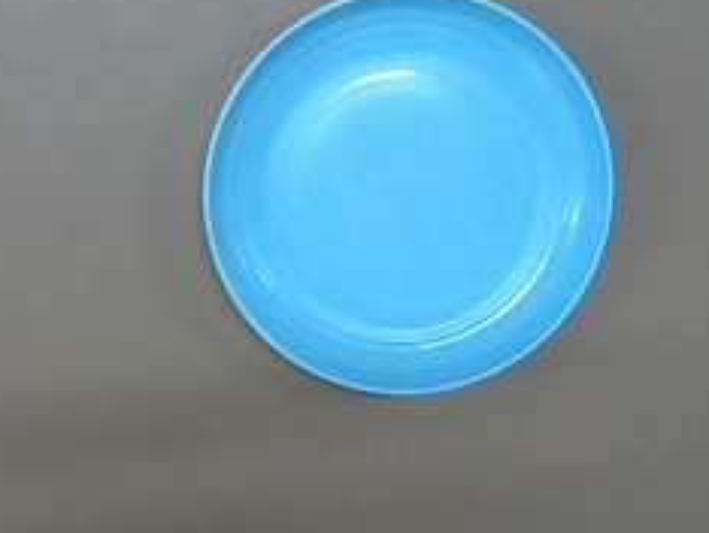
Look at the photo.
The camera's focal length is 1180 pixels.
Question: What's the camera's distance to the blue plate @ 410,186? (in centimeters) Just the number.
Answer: 58.0

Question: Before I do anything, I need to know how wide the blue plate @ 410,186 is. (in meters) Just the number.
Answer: 0.196

